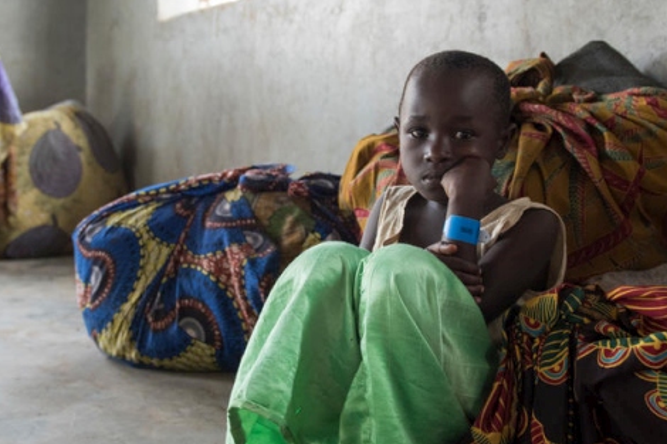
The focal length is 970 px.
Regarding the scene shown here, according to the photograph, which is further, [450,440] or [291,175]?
[291,175]

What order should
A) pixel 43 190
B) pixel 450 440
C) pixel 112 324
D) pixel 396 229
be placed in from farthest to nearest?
pixel 43 190, pixel 112 324, pixel 396 229, pixel 450 440

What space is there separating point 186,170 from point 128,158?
84 cm

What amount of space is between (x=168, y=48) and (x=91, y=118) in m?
0.61

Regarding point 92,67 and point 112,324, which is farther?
point 92,67

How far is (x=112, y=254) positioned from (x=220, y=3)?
2.18 metres

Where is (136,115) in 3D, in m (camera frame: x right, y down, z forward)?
(-1.12, -0.61, 5.49)

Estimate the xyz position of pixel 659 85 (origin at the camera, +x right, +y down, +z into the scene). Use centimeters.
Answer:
(78, -33, 233)

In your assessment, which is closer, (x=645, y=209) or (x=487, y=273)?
(x=487, y=273)

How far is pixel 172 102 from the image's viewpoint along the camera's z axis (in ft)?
16.6

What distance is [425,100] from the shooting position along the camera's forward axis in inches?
69.7

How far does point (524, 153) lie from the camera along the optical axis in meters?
2.01

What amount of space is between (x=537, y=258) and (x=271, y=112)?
254cm

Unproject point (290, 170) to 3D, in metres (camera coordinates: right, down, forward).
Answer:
(-0.13, -0.16, 3.00)

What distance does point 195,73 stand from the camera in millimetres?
4806

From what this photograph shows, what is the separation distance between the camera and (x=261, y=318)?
1678 mm

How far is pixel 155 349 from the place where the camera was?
2.67 m

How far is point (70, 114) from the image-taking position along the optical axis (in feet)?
17.0

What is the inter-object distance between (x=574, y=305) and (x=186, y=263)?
4.60 ft

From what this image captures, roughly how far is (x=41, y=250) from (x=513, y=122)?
11.1 ft

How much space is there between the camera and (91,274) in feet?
9.02

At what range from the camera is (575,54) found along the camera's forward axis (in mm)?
2462

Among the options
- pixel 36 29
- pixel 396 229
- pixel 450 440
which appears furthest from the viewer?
pixel 36 29
